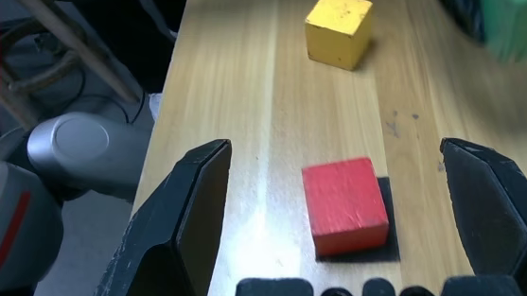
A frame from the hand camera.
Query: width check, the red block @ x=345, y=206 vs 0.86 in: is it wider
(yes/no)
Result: yes
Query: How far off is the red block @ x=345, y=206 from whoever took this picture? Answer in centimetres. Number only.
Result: 18.8
